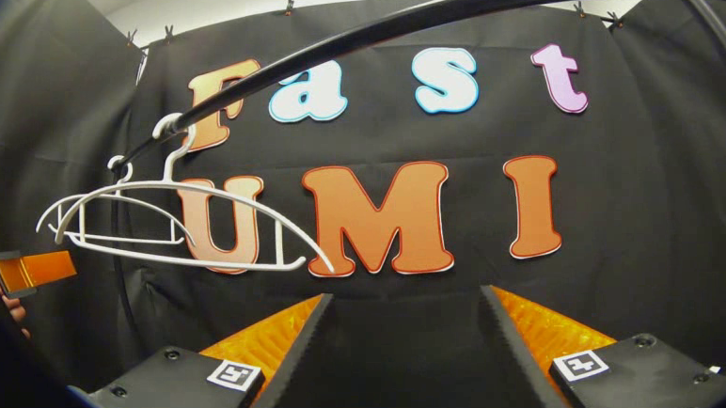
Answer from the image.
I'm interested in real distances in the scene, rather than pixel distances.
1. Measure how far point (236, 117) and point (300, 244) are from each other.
About 0.469 meters.
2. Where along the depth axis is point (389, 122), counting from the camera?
About 0.782 meters.
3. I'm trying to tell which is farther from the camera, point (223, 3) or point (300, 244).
Point (223, 3).
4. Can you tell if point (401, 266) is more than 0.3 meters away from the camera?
Yes.
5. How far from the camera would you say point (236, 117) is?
About 0.819 meters.
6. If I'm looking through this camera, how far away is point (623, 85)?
About 0.730 meters.
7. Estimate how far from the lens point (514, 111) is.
About 0.757 meters.
